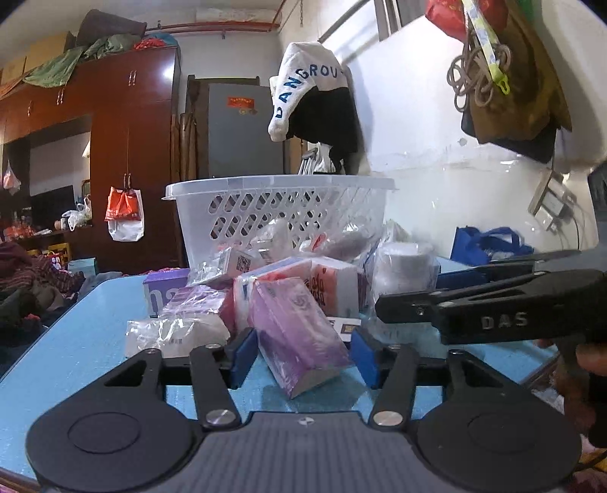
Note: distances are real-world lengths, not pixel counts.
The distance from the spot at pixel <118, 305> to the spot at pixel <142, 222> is 212.2cm.
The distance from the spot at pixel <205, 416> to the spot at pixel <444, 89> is 110.9cm.
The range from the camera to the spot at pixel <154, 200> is 209.7cm.
